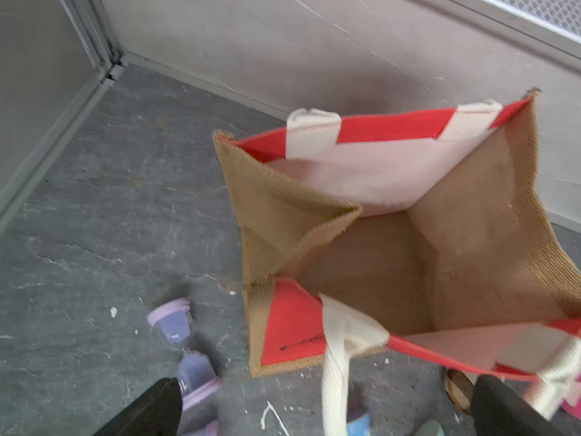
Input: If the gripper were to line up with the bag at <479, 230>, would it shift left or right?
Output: right
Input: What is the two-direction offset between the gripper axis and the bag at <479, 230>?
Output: 0.146 m right, 0.043 m down
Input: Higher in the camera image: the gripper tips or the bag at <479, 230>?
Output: the bag at <479, 230>
